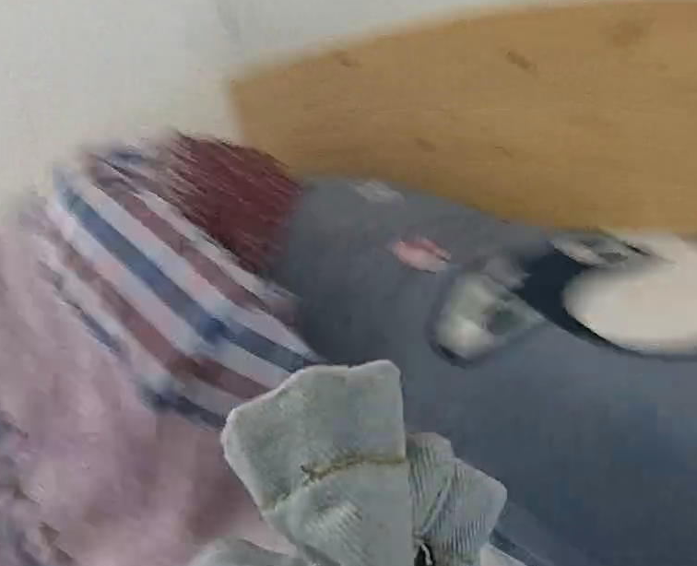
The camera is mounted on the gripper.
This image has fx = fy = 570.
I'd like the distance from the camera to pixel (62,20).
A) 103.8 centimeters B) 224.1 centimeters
A) 103.8 centimeters
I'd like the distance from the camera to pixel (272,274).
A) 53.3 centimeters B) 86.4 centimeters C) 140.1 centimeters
B) 86.4 centimeters
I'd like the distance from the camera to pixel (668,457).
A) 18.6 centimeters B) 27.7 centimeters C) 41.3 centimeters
B) 27.7 centimeters
